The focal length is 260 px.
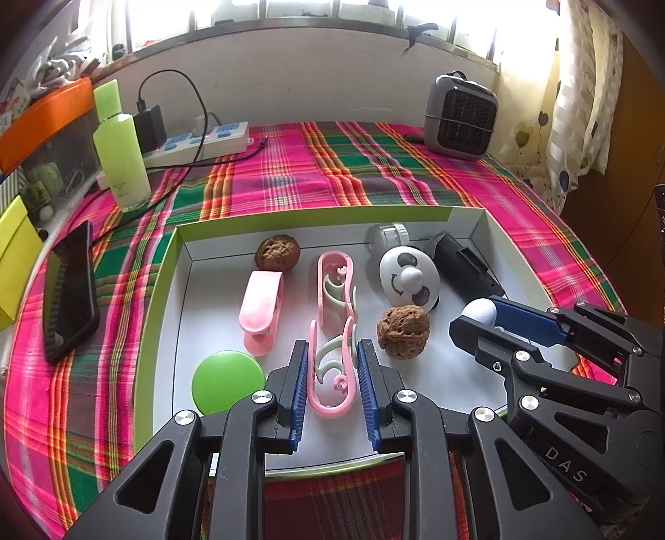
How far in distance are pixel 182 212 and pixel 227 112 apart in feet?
1.097

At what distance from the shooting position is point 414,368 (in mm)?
133

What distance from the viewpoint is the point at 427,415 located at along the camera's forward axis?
6.7 centimetres

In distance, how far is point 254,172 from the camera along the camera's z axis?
0.258 m

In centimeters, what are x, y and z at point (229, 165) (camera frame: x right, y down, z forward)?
(-12.5, -14.1, 27.0)

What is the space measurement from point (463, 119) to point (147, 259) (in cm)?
42.2

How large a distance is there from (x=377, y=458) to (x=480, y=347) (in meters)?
0.068

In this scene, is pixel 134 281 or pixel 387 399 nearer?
pixel 387 399

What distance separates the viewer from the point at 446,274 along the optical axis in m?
0.169

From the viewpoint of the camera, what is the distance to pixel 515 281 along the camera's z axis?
157 millimetres

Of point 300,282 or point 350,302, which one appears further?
point 300,282

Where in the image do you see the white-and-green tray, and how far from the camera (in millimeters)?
(155, 315), 110 millimeters

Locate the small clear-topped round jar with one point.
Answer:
[388,237]

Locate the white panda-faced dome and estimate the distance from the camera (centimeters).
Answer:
(409,279), 14.3 centimeters

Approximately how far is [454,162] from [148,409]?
436 millimetres

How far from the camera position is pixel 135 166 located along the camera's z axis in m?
0.192

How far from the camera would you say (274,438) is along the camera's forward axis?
0.065 m

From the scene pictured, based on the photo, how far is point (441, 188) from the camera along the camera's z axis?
25.7cm

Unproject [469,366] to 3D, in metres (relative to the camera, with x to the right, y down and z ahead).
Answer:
(0.083, 0.051, 0.133)

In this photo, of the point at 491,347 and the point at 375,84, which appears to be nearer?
the point at 491,347
